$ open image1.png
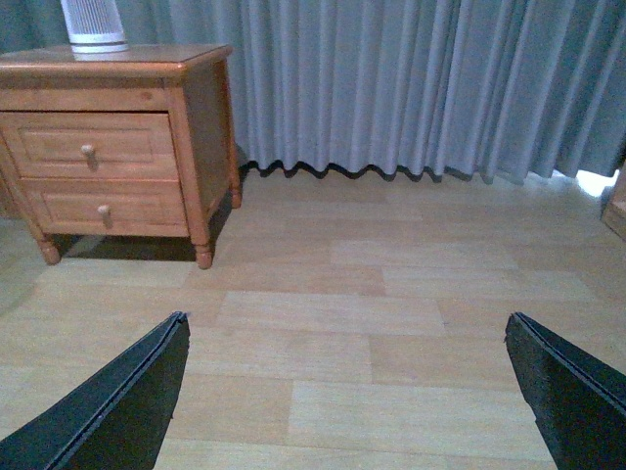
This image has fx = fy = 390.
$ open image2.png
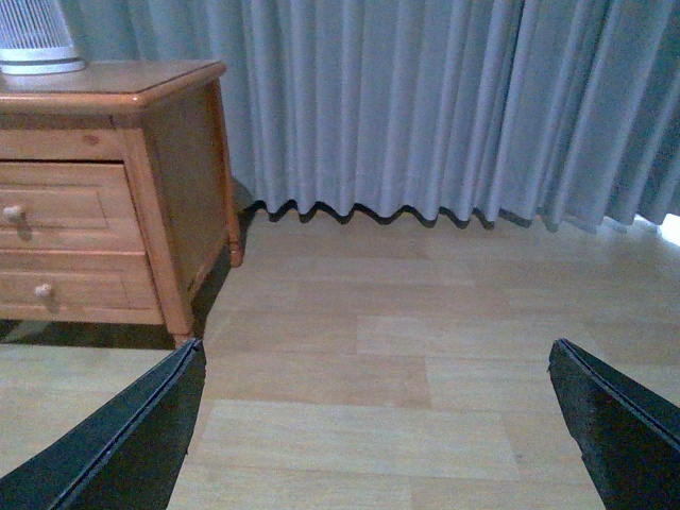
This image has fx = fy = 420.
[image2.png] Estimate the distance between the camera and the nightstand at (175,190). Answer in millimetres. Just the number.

693

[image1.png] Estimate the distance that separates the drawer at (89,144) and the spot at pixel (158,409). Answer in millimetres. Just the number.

921

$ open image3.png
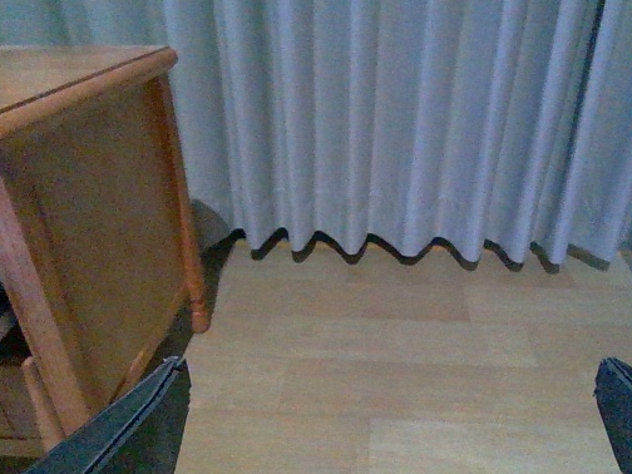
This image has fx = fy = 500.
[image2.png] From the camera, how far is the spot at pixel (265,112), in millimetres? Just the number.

1081

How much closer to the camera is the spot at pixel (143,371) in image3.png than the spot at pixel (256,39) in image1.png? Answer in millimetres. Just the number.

413

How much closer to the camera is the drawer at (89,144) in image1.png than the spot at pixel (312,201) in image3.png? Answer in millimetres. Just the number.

240

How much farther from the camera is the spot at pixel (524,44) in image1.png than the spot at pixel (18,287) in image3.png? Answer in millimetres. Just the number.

685

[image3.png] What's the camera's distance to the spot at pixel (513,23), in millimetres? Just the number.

842

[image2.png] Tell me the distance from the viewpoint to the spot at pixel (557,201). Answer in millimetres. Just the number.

1197

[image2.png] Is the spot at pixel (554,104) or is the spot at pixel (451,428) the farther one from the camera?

spot at pixel (554,104)

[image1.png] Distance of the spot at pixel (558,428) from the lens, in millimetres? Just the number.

83

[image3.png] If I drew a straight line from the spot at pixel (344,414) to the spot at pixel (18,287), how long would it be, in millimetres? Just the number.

498

